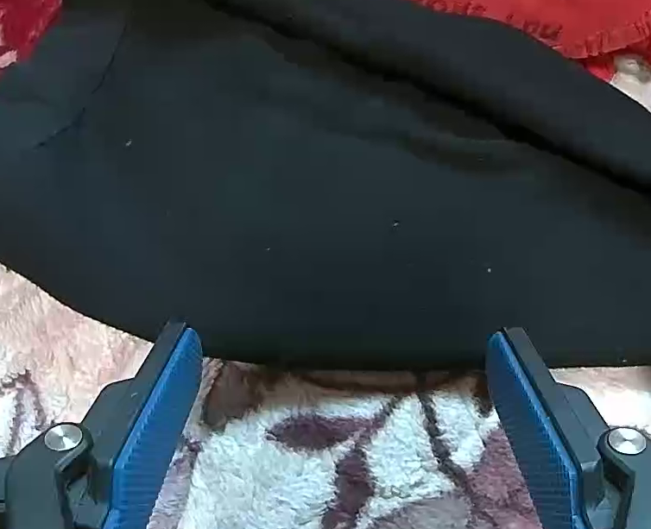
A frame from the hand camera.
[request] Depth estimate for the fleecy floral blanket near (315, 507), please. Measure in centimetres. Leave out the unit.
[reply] 17.2
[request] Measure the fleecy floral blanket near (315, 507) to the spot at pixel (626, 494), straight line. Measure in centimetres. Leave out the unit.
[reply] 12.6
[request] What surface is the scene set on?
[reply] A fuzzy patterned blanket
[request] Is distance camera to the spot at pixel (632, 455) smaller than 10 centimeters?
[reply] yes
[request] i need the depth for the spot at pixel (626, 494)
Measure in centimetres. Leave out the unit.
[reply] 6.6
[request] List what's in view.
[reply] Black fabric, red fabric with a fringed edge, fleecy patterned blanket, two gripper fingers
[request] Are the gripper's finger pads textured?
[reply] Yes, the pads have a ridged texture.
